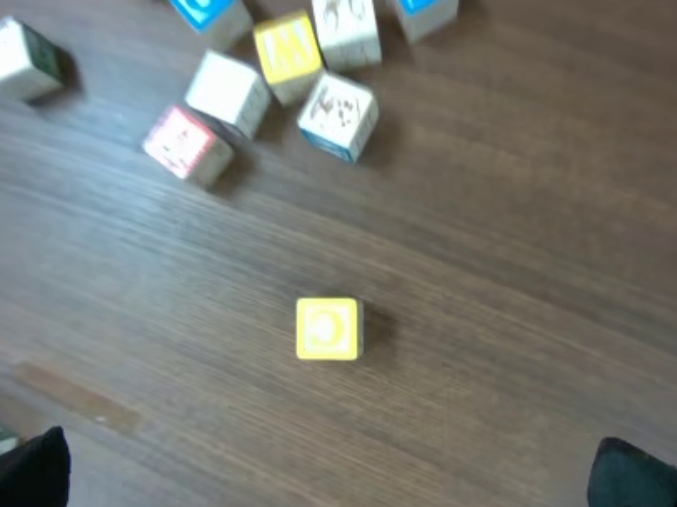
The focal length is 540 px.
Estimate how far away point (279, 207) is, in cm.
30.5
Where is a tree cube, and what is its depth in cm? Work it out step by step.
Location: (341, 110)
Edges: (323, 148), (355, 84)
Apparent size = √((355 − 323)² + (148 − 84)²) = 72 px
Actual size ≈ 3.6 cm
Depth = focal length × actual size ÷ apparent size = 540 × 3.6 ÷ 72 = 27.0 cm
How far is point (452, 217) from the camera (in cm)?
28.9
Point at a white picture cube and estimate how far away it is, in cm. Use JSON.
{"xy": [19, 69], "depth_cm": 30.8}
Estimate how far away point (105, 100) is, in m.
0.329
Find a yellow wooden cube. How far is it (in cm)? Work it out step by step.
Location: (329, 316)
Edges: (297, 329), (362, 329)
Apparent size = 362 − 297 = 65 px
Actual size ≈ 3.2 cm
Depth = focal length × actual size ÷ apparent size = 540 × 3.2 ÷ 65 = 26.6 cm
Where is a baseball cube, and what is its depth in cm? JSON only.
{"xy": [437, 0], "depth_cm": 27.2}
